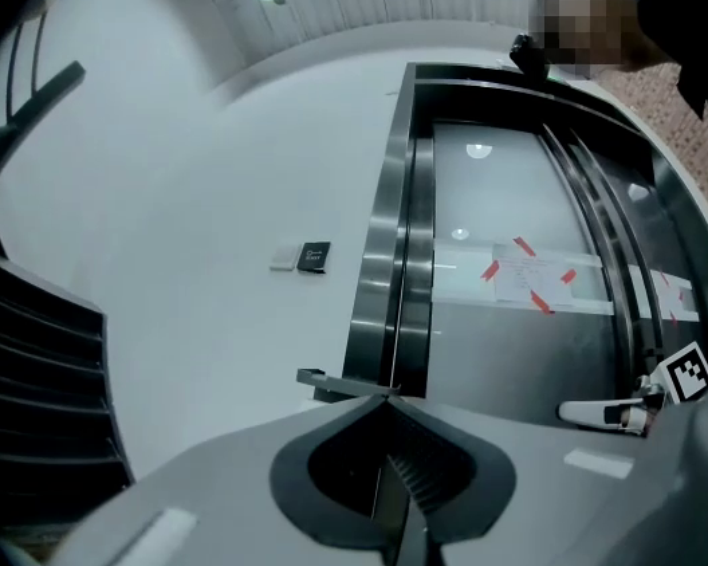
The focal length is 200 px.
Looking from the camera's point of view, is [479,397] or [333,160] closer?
[479,397]

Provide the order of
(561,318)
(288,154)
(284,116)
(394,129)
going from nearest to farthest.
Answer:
(561,318) → (394,129) → (288,154) → (284,116)

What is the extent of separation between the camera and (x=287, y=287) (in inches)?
22.08

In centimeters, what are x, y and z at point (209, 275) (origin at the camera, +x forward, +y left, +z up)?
(68.7, 53.5, 3.2)

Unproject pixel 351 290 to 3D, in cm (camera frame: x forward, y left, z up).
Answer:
(50.2, 0.5, -1.8)

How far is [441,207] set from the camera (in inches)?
29.18

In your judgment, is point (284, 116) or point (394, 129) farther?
point (284, 116)

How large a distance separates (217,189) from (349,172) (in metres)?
0.757

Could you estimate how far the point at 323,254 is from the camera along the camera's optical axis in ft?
1.823

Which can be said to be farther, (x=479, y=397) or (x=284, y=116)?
(x=284, y=116)

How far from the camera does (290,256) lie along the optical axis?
1.949ft

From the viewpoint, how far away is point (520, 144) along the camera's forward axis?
78.6cm

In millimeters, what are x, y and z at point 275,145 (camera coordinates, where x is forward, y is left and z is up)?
(963, 435, 733)

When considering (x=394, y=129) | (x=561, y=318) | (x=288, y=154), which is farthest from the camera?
(x=288, y=154)

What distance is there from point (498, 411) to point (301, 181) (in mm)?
1021

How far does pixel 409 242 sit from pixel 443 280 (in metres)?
0.187

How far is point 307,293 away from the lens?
53.6 centimetres

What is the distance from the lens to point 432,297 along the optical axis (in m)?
0.613

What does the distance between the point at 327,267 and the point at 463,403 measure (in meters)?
0.543

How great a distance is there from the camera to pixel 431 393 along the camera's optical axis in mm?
504

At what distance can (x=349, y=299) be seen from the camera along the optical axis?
49.4cm

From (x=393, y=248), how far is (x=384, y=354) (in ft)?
0.788

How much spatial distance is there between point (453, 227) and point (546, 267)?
37.5cm
